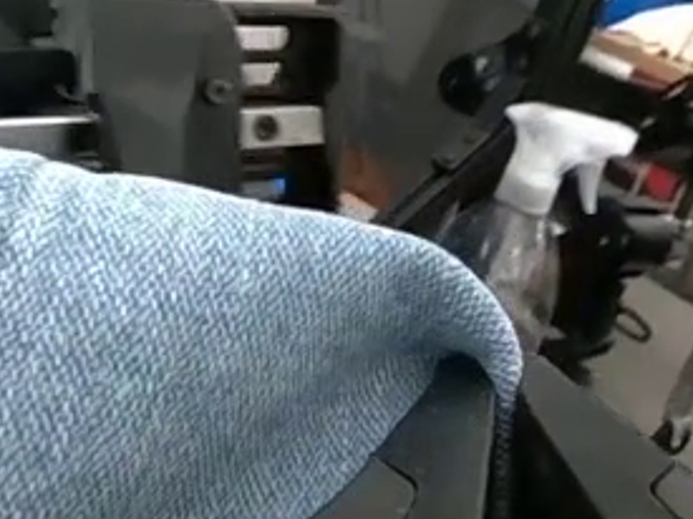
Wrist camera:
> I'd like to know the distance between point x=505, y=437 and point x=160, y=422. I need it in cm.
About 4.0 cm.
> Check which of point x=44, y=296 and point x=124, y=122 is farther from the camera.
Point x=124, y=122.
> Give me the depth of point x=207, y=341. I need it in cm.
About 9.8 cm.
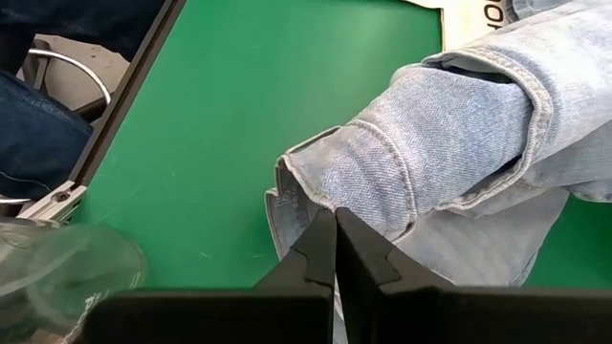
> I'd like to know the distance between point x=393, y=126 and point x=79, y=135. I need it in cm.
About 47.0 cm.
> Check which of point x=372, y=196 and point x=227, y=135 is farther from the camera.
Point x=227, y=135.
> Give me the depth of point x=353, y=32. I need it in cm.
About 37.9 cm.
